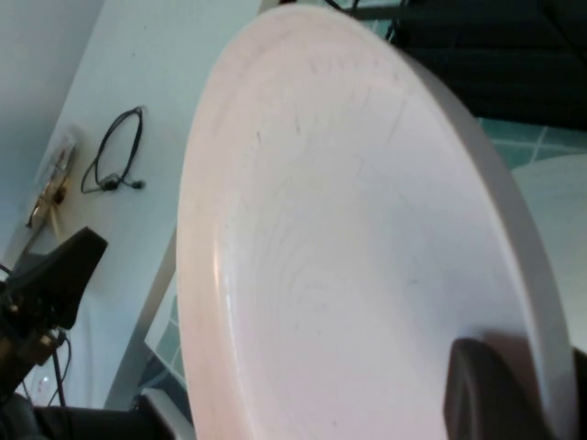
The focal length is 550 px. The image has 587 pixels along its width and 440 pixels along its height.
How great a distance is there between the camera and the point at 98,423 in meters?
0.518

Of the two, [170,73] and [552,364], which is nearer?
[552,364]

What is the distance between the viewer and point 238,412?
27.1 cm

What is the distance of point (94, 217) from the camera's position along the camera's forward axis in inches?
33.28

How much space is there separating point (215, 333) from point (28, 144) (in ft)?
3.332

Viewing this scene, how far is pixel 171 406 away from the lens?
573mm

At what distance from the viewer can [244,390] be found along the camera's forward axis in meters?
0.272

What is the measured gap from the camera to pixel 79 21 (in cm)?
110.1

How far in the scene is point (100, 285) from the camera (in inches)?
30.05

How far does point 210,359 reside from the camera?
28.7 cm

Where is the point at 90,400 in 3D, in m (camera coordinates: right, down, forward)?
(-0.243, 0.216, 0.693)

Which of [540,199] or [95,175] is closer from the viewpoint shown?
[540,199]

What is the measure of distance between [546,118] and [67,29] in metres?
1.005

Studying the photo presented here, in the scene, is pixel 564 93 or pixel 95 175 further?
pixel 95 175

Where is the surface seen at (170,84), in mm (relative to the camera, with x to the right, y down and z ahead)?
(-163, -199, 780)

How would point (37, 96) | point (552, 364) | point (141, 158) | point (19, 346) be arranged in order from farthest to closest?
point (37, 96)
point (141, 158)
point (19, 346)
point (552, 364)

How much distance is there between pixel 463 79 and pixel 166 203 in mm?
408

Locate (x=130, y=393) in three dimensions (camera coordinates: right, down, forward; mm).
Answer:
(-192, 207, 689)

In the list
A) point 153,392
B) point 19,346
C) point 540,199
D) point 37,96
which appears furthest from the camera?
point 37,96

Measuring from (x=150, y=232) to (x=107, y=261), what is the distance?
0.364 feet

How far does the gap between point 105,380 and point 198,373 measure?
441mm

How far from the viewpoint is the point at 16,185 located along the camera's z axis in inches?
45.80

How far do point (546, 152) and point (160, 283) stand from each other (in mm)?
459
